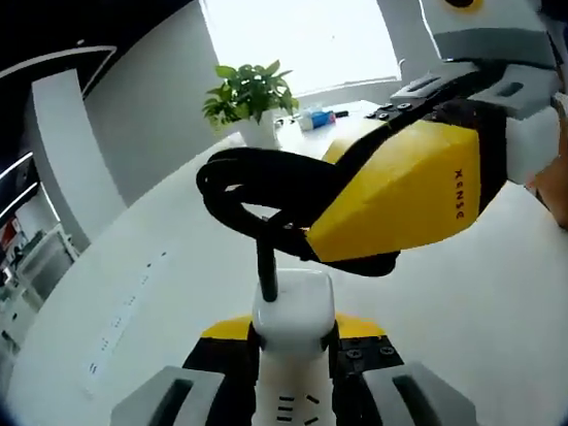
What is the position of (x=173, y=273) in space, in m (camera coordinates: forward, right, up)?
(0.282, -0.162, -0.088)

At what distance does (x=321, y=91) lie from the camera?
1838 mm

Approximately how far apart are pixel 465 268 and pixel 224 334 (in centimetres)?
20.3

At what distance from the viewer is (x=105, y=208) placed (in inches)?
77.46

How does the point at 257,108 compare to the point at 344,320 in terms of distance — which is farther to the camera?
the point at 257,108

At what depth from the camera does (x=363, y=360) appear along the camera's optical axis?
6.3 cm

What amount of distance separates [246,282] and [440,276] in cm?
19.9

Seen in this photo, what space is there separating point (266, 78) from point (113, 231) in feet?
2.536

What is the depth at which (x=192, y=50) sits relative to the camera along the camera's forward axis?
66.27 inches

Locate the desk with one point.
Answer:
(134, 297)

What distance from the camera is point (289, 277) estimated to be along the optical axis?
105 millimetres

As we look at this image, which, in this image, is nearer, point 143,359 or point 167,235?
point 143,359

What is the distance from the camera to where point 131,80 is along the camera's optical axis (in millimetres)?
1841

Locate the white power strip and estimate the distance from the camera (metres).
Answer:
(289,390), 0.110 metres

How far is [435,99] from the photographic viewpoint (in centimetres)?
6.7

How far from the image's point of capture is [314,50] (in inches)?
65.33

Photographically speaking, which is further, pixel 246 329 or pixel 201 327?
pixel 201 327

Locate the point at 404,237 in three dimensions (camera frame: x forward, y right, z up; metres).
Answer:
(0.054, 0.033, -0.007)

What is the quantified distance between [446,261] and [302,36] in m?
2.260
